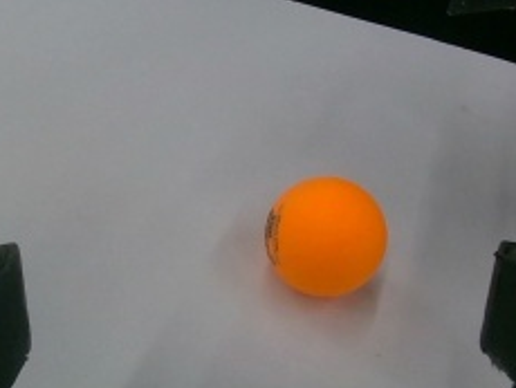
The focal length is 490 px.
**Question:** Is the orange ball more than 90 millimeters in width?
**Answer:** No.

**Question:** Report the depth value at the orange ball. (in millimeters)
**Answer:** 146 millimeters from the camera.

